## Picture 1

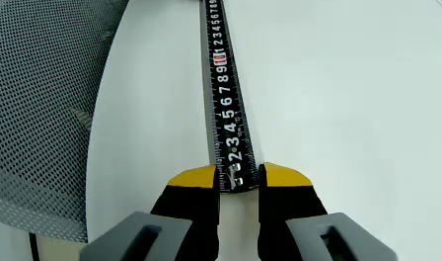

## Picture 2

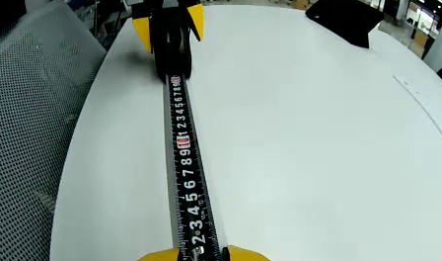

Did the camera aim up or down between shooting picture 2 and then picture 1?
down
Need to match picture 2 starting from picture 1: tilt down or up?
up
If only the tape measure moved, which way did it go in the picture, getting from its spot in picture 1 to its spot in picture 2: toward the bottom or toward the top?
toward the bottom
